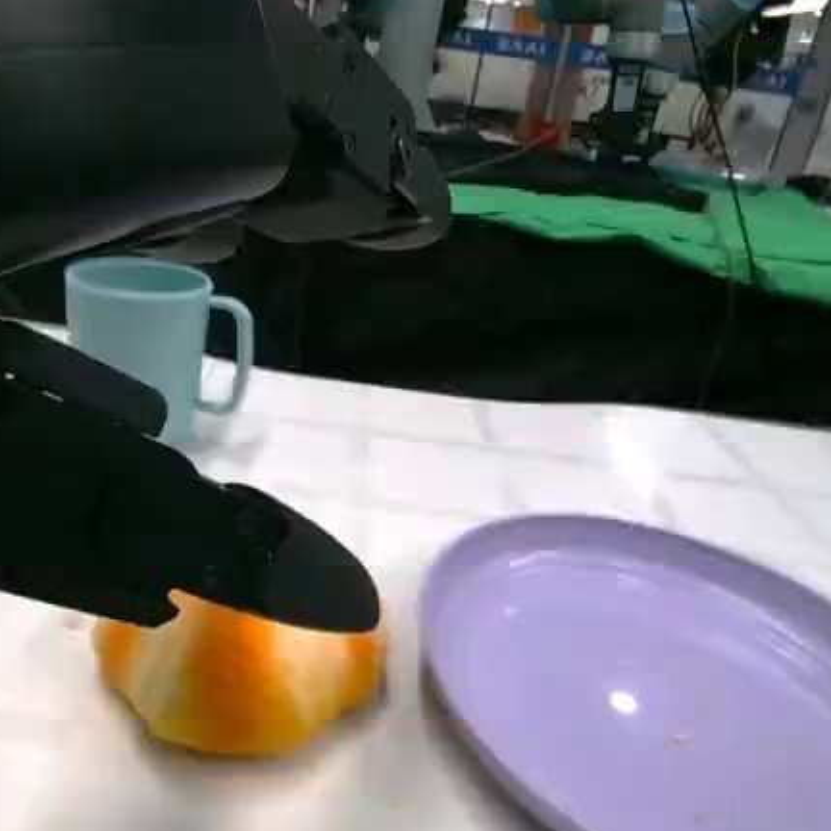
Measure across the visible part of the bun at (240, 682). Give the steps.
Physical size ≈ 9.7 cm
Endpoints: (96, 658), (365, 703)
Apparent size = sqrt((365 - 96)^2 + (703 - 658)^2) = 273 px
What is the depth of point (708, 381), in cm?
84.4
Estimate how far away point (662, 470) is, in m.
0.502
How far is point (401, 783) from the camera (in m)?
0.247
